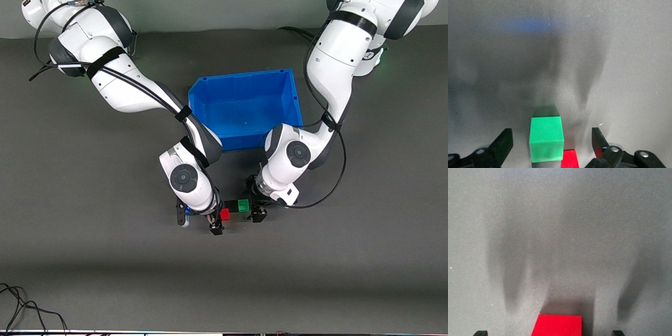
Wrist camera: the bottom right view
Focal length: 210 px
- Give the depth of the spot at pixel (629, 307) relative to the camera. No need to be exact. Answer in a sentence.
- The spot at pixel (629, 307) has a depth from the camera of 15cm.
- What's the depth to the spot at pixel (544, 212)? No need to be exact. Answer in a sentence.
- The spot at pixel (544, 212) appears at a camera distance of 14cm.
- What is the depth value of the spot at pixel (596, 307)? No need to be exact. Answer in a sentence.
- The z-distance from the camera to the spot at pixel (596, 307) is 15cm.
